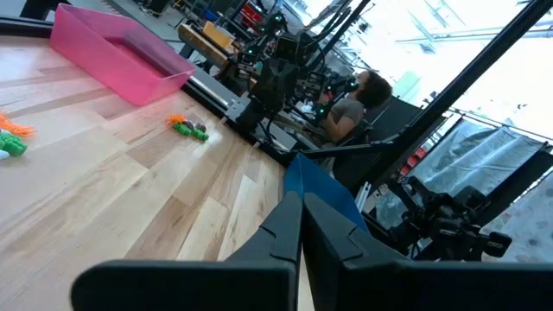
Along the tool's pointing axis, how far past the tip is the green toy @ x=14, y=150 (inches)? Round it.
Close to 6 inches.
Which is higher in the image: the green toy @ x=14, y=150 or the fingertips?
The green toy @ x=14, y=150 is higher in the image.
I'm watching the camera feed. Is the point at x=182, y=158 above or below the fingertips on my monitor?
In the camera image, the point at x=182, y=158 is above the fingertips.
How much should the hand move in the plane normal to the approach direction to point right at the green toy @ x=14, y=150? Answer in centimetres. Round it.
The gripper should go 26 centimetres left and 3 centimetres down.
